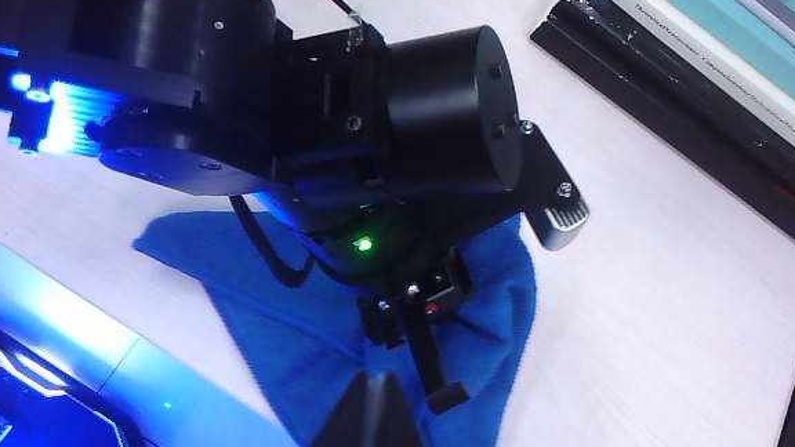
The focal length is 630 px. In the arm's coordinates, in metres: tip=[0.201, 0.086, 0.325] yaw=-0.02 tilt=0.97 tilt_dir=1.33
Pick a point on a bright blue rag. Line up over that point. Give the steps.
Bright blue rag: at (301, 338)
Spot straight below the gripper: (260, 384)
Offset right in the image ≈ 0.020 m
Offset up in the image ≈ 0.024 m
Image right, in the arm's axes = (cos(yaw), sin(yaw)) = (cos(-0.02), sin(-0.02)) = (1.000, -0.020)
Image up, in the arm's axes = (-sin(yaw), cos(yaw)) = (0.020, 1.000)
Move = offset right × image right + offset up × image up = 0.020 × (1.000, -0.020) + 0.024 × (0.020, 1.000) = (0.020, 0.024) m
Target = tip + move = (0.201, 0.086) + (0.020, 0.024) = (0.221, 0.110) m
Length of the move = √(0.020² + 0.024²) = 0.031 m
Already lined up (within 0.02 m)? 0.031 ≥ 0.02, so no
